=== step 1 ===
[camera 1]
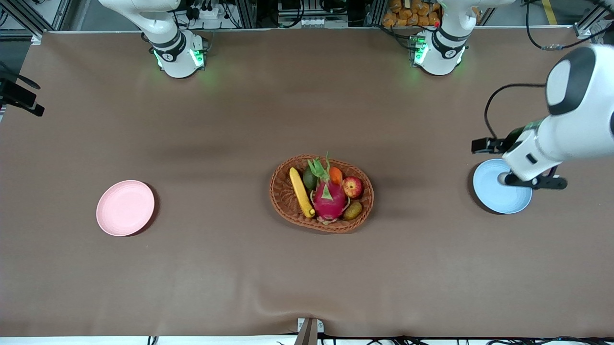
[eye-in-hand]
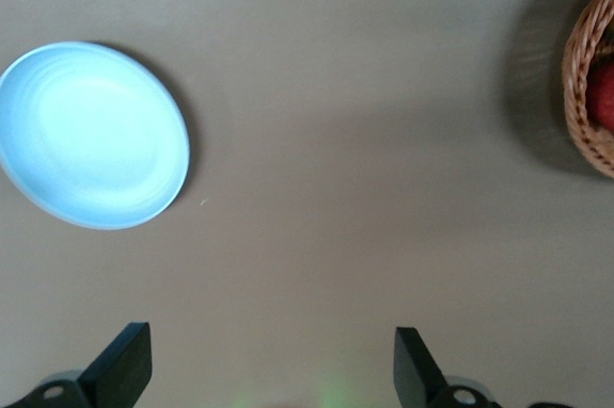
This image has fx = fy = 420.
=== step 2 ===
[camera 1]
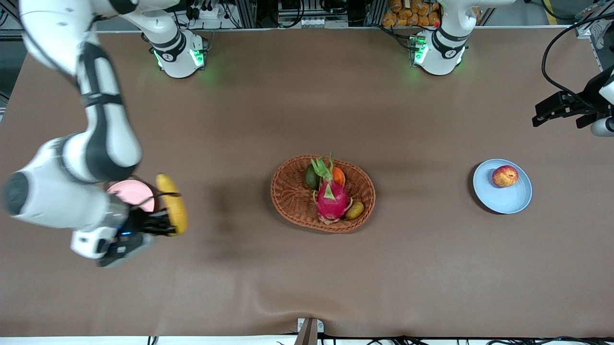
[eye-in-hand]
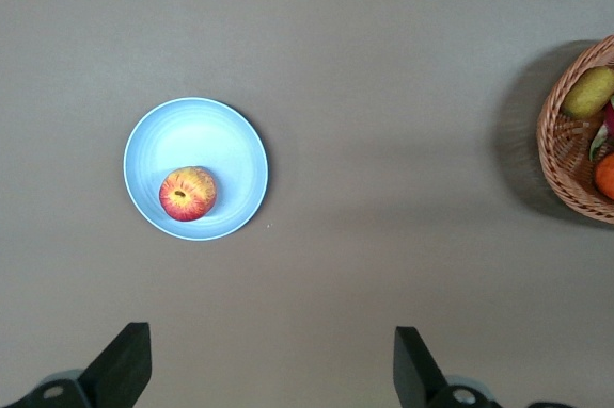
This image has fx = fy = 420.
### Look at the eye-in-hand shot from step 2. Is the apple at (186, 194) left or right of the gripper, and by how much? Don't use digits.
Left one hundred thirty-seven millimetres

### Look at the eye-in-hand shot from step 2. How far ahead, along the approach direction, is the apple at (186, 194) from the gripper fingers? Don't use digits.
Three hundred seventy-seven millimetres

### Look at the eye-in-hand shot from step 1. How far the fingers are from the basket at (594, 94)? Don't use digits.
Three hundred eighty-three millimetres

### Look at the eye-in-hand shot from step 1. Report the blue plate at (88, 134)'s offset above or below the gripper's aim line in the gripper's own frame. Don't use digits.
Up one hundred one millimetres

